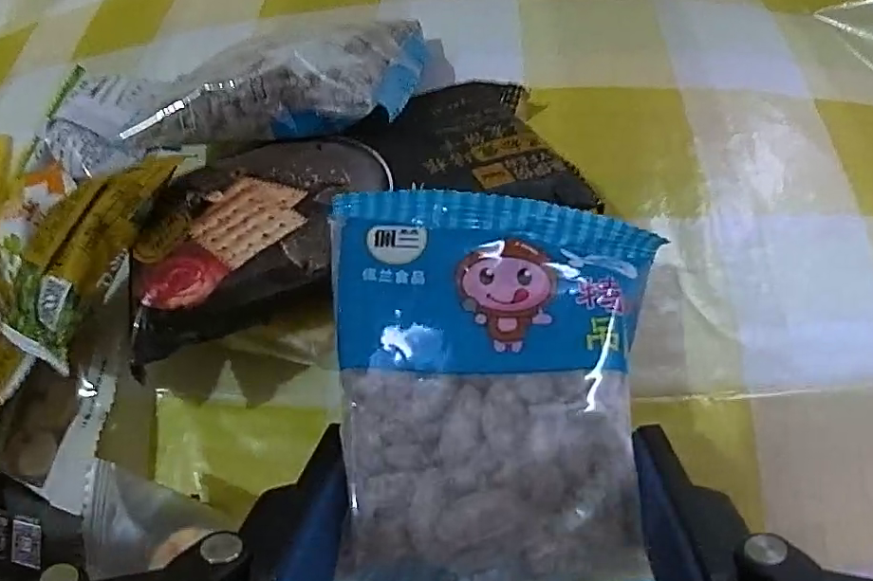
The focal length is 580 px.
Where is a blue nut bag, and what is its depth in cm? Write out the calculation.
Position in the image: (484, 317)
Opposite edges: (342, 415), (629, 420)
Span in the image = √((629 − 342)² + (420 − 415)²) = 287 px
Actual span ≈ 5.5 cm
Distance from the camera = focal length × actual span ÷ span in the image = 580 × 5.5 ÷ 287 = 11.1 cm
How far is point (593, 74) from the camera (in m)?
0.193
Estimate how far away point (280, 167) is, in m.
0.140
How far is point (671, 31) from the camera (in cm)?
20.4
